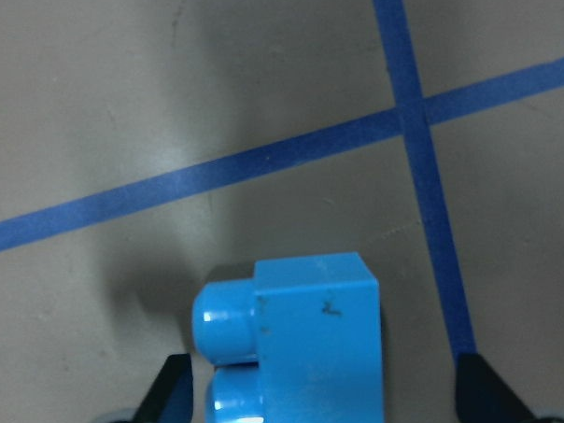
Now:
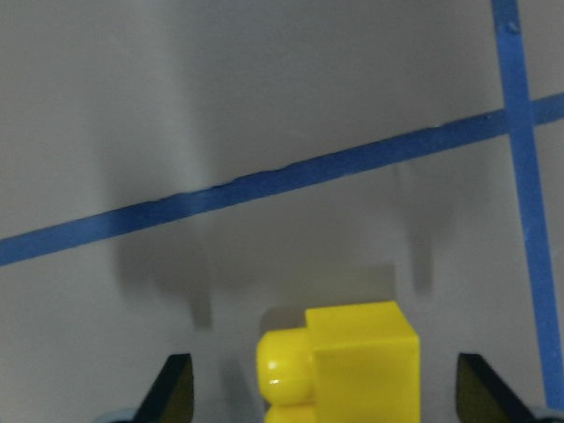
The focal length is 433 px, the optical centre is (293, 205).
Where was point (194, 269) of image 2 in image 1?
out of view
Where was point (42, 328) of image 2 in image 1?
out of view
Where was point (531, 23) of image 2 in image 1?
out of view
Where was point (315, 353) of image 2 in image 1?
moved
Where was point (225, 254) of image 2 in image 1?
out of view
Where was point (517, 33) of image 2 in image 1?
out of view
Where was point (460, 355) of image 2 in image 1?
on the gripper
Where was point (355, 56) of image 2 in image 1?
out of view
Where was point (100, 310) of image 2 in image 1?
out of view
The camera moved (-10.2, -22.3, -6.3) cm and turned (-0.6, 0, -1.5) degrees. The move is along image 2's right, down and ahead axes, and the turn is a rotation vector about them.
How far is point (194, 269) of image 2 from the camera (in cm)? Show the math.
Same point in image 1: out of view, so can't triangulate
Depth ≈ 17.3 cm
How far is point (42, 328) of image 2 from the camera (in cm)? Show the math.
Same point in image 1: out of view, so can't triangulate
Depth ≈ 17.3 cm
